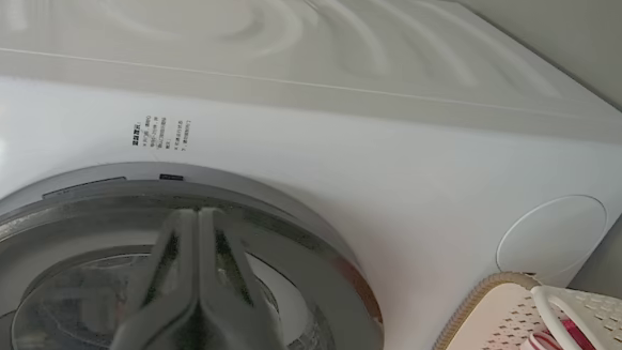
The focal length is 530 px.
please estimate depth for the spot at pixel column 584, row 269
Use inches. 25.7 inches
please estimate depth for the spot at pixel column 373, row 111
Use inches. 18.8 inches
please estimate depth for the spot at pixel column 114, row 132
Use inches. 16.4 inches
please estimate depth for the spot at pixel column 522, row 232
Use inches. 22.7 inches
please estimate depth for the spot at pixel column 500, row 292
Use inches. 23.1 inches
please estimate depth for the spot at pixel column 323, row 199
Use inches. 19.7 inches
